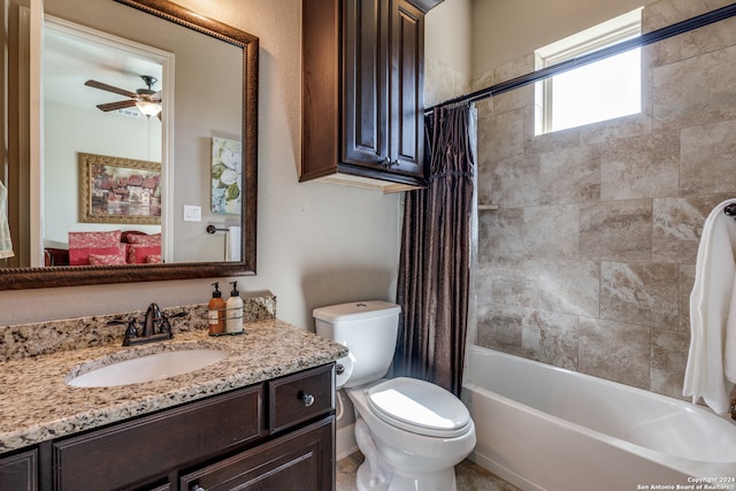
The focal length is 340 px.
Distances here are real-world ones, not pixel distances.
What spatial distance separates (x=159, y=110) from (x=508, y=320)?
2.31 meters

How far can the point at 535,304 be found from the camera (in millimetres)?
2240

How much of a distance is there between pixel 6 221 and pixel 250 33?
3.68 feet

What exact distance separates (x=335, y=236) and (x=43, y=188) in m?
1.15

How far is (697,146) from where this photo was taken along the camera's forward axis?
5.51 feet

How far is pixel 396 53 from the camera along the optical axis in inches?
64.4

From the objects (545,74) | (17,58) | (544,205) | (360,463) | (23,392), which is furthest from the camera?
(544,205)

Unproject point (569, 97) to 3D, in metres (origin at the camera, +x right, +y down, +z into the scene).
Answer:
(1.32, -0.97, 2.24)

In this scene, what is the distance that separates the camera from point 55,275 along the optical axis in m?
1.10

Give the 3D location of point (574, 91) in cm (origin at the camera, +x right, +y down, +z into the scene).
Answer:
(134, -100, 223)

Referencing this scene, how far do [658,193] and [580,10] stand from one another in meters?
1.20

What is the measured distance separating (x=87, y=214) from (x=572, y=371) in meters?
2.45

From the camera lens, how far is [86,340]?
1112 millimetres

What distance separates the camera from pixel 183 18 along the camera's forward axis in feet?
4.39

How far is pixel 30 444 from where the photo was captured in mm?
638

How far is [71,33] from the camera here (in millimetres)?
1138

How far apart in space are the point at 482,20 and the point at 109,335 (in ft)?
9.70

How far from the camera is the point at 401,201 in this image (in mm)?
2166

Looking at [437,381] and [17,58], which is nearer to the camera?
[17,58]

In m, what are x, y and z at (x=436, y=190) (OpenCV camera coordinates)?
(0.37, -0.30, 1.86)

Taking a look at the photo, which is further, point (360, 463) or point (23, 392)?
point (360, 463)

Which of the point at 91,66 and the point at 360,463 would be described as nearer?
the point at 91,66

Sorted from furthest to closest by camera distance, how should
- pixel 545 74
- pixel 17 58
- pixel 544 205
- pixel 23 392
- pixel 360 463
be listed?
pixel 544 205 > pixel 360 463 > pixel 545 74 > pixel 17 58 > pixel 23 392
